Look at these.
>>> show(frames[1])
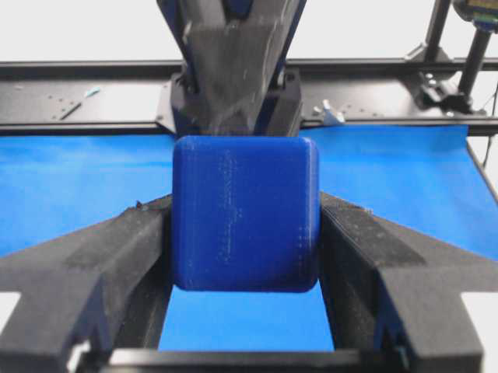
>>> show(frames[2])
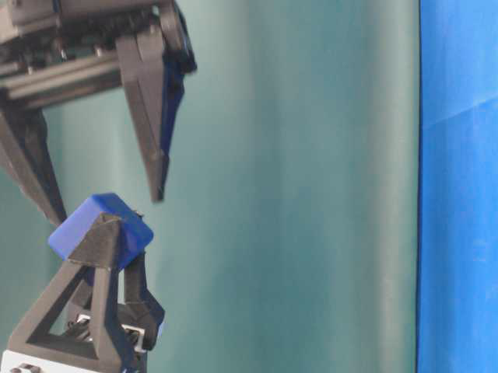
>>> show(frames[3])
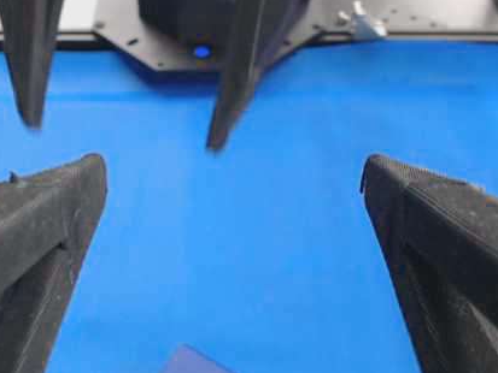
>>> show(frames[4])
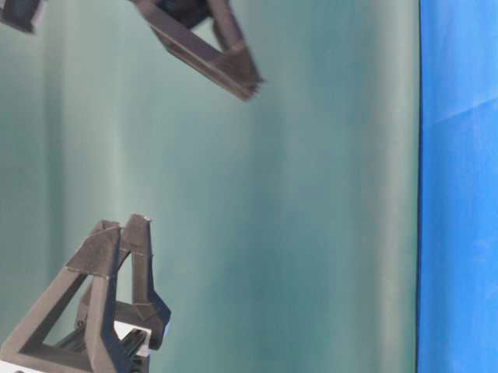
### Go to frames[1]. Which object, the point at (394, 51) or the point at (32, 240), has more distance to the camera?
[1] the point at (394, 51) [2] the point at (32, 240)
[1]

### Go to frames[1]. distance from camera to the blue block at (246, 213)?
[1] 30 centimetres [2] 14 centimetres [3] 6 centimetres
[2]

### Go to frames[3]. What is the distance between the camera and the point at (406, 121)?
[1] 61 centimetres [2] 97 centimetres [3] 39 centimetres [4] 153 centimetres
[1]

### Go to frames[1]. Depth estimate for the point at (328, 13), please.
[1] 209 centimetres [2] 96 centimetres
[2]

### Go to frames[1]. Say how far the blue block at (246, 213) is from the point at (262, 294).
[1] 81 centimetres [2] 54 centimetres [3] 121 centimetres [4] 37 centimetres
[4]

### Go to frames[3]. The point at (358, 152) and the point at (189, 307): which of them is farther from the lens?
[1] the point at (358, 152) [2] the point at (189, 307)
[1]

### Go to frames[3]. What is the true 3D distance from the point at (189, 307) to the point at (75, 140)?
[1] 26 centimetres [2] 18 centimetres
[2]

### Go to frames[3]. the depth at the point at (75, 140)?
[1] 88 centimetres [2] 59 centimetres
[2]

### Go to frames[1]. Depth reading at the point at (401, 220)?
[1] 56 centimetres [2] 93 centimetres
[1]

